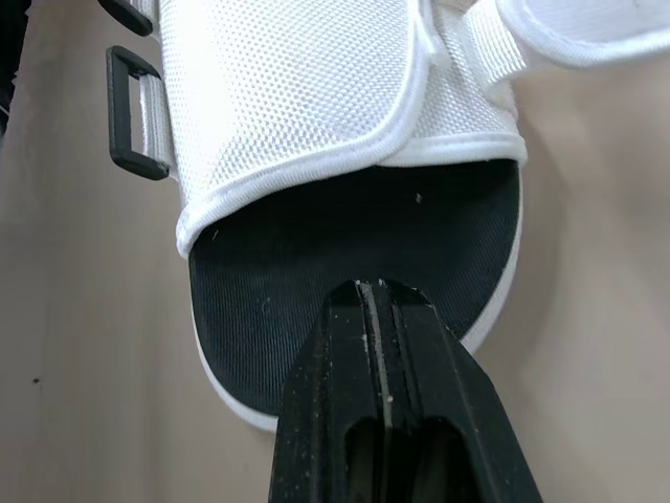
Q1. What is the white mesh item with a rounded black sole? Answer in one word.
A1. Sandal

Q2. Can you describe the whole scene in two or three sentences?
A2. A white mesh sandal with a black insole and white edging lies on a beige surface. Its straps have dark plastic buckles on the left side. A black gripper reaches in from the bottom of the view, over the open toe.

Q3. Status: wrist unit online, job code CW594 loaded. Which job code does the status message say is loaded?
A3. CW594

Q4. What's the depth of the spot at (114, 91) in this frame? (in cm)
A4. 10.9

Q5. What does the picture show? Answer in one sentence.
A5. The picture shows a black gripper positioned over the toe end of an open-toed piece of footwear on a beige surface.

